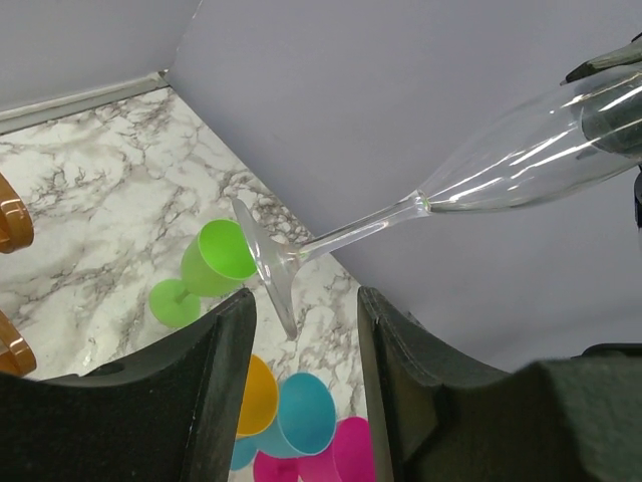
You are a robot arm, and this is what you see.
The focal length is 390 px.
Estimate depth: point column 29, row 117. Round it. Spell it out. Fifty-six centimetres.
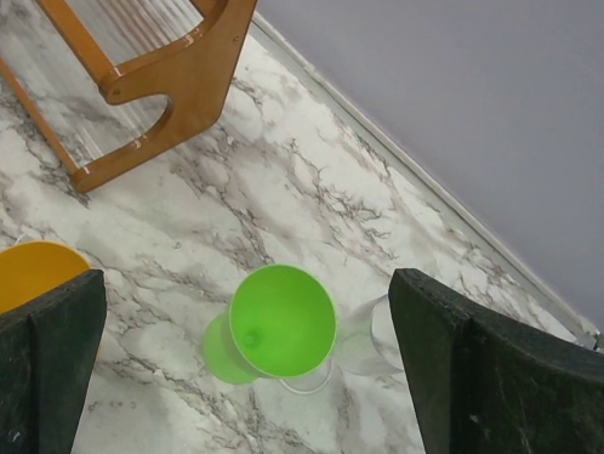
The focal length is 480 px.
Estimate depth: point column 556, row 265. Round it. Spell it out. Sixty-four centimetres.
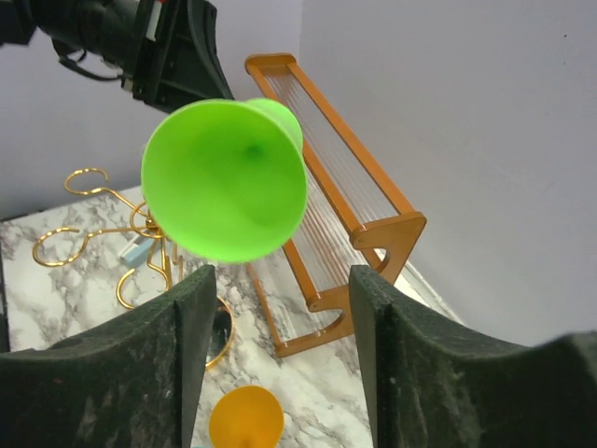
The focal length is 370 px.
Estimate depth: point column 66, row 311. Round it. Spell it out. Sixty-five centimetres.
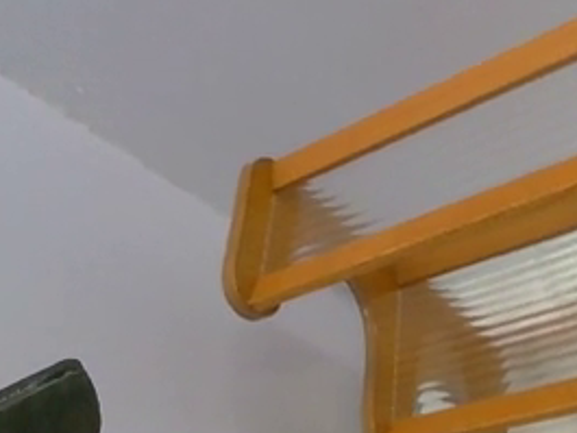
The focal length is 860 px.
Estimate depth: point column 297, row 216. Round it. Spell it out. Fifty-three centimetres.
